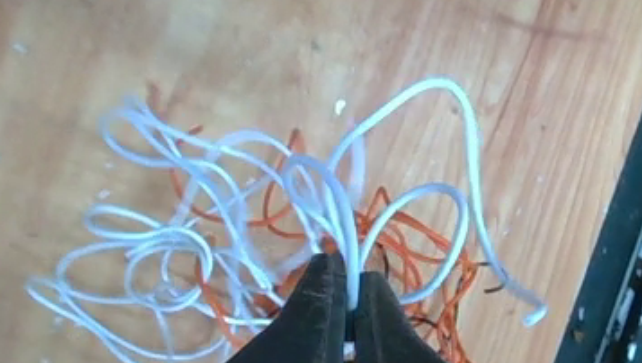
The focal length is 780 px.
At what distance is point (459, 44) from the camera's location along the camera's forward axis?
0.325 m

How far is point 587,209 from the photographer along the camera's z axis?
0.349 m

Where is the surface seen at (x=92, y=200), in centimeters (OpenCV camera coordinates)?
(-8.3, 0.7, 28.8)

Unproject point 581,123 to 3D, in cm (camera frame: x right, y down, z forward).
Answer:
(11.8, -2.6, 34.5)

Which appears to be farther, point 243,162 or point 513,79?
point 513,79

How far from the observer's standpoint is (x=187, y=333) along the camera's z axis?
302mm

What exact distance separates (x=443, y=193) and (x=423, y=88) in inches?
1.76

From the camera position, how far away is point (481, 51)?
1.077 ft

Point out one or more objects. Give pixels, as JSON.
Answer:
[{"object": "white cable", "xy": [355, 214]}, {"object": "orange strands", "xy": [450, 324]}]

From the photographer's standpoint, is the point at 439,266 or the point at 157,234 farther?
the point at 439,266

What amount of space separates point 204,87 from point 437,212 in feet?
0.361

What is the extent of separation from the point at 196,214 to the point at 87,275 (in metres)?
0.046

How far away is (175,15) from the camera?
11.48 inches

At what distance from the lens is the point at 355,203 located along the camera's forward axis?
0.317 m

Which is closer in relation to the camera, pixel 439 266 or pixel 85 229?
pixel 85 229

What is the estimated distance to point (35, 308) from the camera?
28.5cm

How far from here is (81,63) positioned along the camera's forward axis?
0.283 metres

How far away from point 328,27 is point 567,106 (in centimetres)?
11.6
